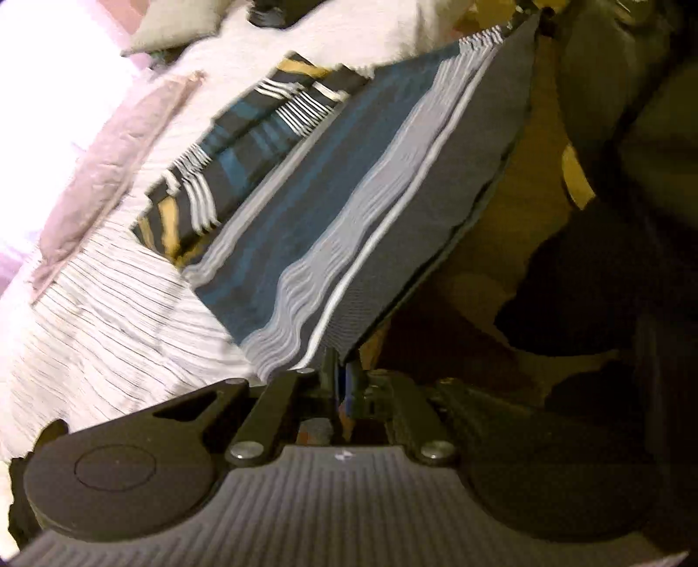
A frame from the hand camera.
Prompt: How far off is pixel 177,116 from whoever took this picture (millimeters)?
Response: 709 mm.

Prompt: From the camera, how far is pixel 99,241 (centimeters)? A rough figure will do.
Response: 59 cm.

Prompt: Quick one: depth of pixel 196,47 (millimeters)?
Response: 920 mm.

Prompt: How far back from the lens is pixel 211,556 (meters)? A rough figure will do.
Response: 0.03 m.

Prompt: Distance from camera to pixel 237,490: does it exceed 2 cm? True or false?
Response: True.

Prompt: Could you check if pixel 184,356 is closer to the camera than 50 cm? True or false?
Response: True.

